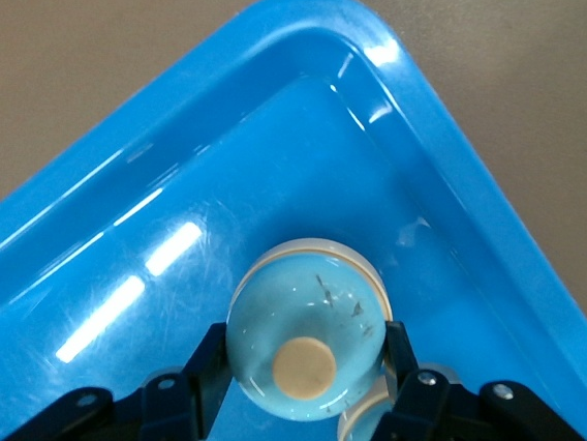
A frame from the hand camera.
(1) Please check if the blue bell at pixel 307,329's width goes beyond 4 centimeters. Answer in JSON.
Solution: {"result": true}
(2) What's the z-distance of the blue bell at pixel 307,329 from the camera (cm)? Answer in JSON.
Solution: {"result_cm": 12.7}
